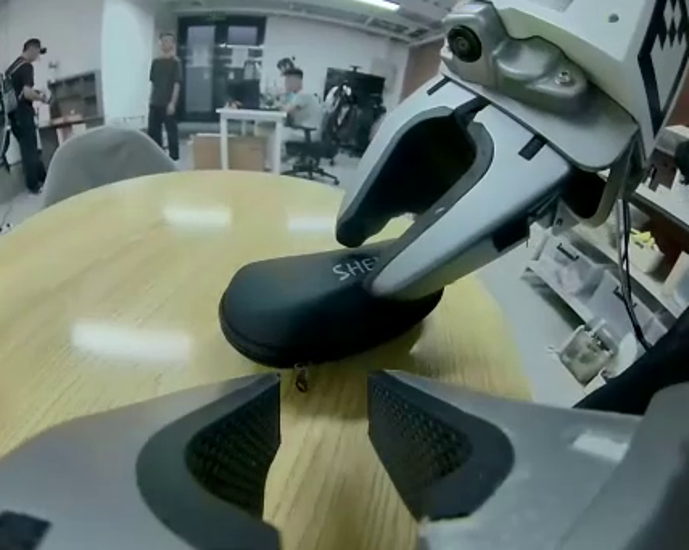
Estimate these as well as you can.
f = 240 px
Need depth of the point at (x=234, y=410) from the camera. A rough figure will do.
7 cm.
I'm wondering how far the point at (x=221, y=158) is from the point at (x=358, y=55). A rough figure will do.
361 cm.
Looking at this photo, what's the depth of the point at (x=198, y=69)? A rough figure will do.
307 cm.
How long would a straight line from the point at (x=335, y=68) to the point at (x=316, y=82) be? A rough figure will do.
45 cm.
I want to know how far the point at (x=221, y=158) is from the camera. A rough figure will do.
196 cm.
